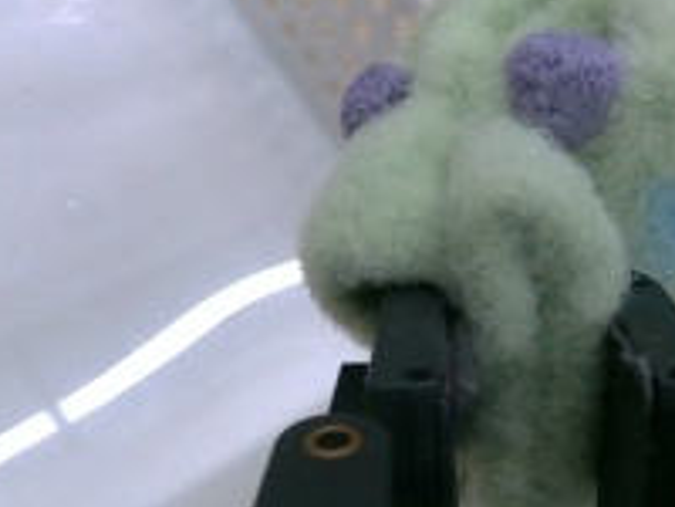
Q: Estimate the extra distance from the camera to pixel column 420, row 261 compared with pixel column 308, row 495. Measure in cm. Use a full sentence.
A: Along the depth axis, pixel column 420, row 261 lies beyond pixel column 308, row 495 by 2.8 cm.
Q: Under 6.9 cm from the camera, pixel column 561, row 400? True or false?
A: False.
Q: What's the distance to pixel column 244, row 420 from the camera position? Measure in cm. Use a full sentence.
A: From the viewpoint of this photo, pixel column 244, row 420 is 23.4 cm away.
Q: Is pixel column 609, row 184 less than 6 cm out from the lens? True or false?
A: False.
